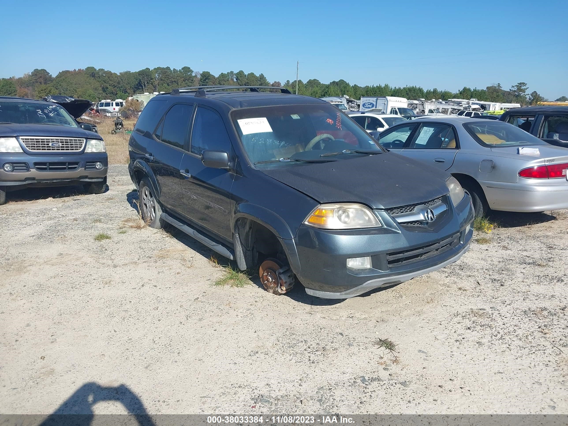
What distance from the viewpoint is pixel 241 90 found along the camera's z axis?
259 inches

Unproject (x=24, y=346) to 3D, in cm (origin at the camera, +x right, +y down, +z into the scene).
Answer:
(-198, 102, 353)

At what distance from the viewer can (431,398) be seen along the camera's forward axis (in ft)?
9.27

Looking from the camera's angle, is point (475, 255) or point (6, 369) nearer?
point (6, 369)

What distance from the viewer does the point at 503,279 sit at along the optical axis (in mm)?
4535

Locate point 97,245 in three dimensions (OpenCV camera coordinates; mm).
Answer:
(-2361, 409, 5848)

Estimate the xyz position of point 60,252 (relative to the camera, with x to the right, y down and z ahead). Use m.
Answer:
(-2.70, 0.48, 5.57)

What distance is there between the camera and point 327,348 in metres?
3.40

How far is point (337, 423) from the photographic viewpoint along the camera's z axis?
2.66 m

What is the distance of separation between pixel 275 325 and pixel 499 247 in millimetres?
3212

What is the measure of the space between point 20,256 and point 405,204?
449 cm

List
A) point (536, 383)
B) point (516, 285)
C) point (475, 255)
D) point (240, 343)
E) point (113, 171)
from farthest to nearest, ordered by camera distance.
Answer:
point (113, 171), point (475, 255), point (516, 285), point (240, 343), point (536, 383)

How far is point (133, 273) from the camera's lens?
492 centimetres

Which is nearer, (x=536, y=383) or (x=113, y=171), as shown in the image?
(x=536, y=383)

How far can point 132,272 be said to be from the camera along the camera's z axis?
4.94 metres

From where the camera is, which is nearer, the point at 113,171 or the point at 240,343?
the point at 240,343

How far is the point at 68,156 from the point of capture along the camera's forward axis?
8023mm

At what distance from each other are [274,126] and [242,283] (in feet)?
5.16

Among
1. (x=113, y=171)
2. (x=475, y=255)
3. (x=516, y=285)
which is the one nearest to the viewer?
(x=516, y=285)

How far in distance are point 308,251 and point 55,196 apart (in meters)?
7.02

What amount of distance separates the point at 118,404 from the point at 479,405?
219cm

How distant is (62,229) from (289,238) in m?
4.32

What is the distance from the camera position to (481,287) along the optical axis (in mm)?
4375
